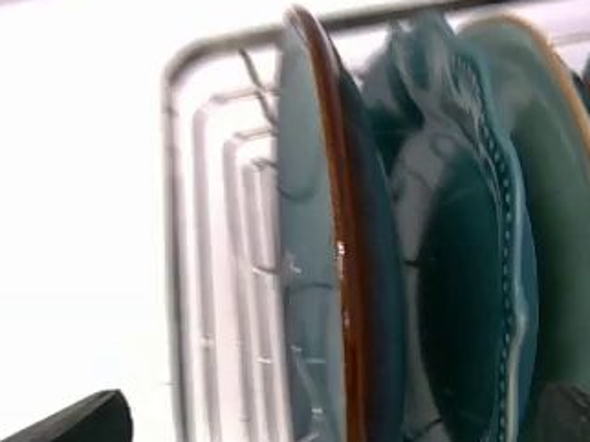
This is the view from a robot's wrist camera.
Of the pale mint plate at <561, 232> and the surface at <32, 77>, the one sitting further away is the surface at <32, 77>.
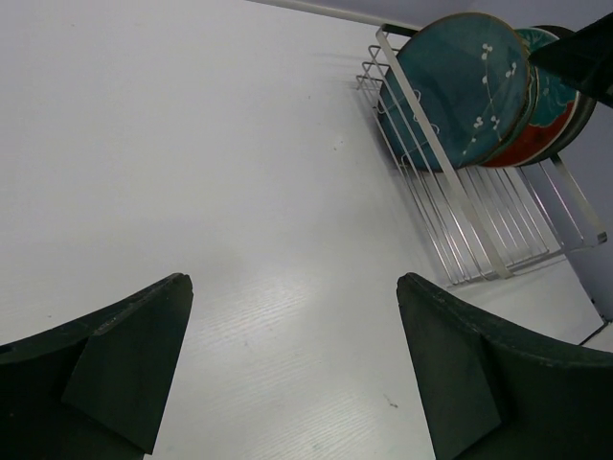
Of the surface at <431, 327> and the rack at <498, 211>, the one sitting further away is the rack at <498, 211>.
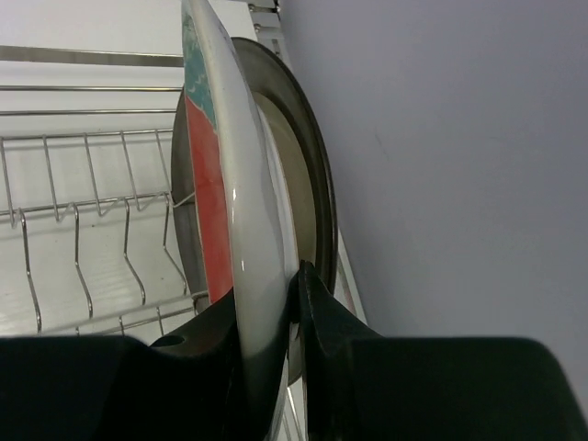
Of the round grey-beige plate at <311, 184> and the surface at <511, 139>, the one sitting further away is the surface at <511, 139>.
